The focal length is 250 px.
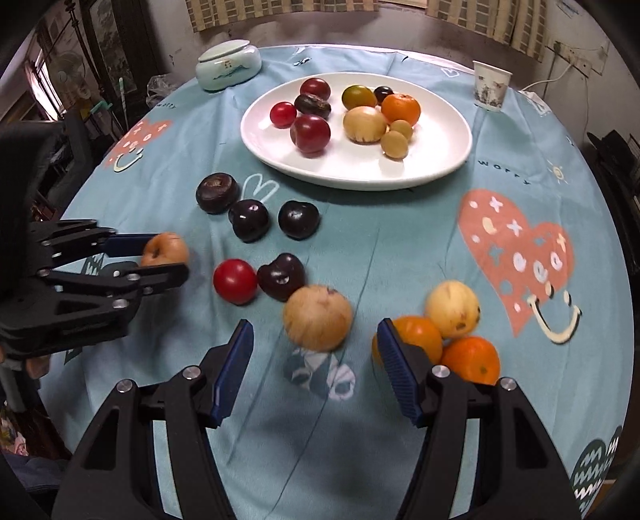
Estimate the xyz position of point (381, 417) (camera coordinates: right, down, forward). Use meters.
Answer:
(0.041, 0.099, 0.129)

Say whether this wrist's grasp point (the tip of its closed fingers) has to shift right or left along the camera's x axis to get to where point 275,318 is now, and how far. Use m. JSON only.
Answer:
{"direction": "left", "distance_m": 0.030}

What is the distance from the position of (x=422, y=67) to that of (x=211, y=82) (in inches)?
16.78

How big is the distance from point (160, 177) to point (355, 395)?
0.314 meters

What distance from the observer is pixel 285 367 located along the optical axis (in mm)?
150

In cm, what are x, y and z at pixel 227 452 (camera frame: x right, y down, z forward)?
(-6.0, 12.8, 11.9)

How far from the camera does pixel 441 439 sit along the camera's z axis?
0.045 meters

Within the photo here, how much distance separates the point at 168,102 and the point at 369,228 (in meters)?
0.504

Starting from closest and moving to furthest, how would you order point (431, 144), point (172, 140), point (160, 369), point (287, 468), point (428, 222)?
point (287, 468)
point (160, 369)
point (428, 222)
point (431, 144)
point (172, 140)

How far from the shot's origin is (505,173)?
0.685 feet

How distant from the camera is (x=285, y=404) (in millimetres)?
138

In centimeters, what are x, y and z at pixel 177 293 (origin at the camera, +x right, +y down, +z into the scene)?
(-11.5, 2.6, 17.8)

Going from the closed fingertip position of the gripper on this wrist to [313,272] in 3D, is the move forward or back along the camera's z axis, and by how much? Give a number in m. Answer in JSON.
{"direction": "forward", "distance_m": 0.049}

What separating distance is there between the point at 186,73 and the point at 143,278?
5.317ft

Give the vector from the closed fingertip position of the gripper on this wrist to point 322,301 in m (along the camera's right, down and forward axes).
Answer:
(0.002, -0.014, 0.009)

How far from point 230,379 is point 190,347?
0.104 metres

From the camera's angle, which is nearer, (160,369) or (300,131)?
(160,369)

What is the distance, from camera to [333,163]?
220mm

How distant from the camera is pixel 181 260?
0.526 ft

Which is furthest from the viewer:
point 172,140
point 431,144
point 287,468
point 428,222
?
point 172,140

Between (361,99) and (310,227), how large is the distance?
0.183 m

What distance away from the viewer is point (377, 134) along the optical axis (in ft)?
0.715

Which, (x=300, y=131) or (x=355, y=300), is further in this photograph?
(x=300, y=131)

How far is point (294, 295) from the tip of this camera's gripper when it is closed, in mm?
28

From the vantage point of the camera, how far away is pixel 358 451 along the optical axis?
11.9 cm

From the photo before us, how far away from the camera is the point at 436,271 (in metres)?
0.168

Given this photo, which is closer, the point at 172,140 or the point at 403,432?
the point at 403,432
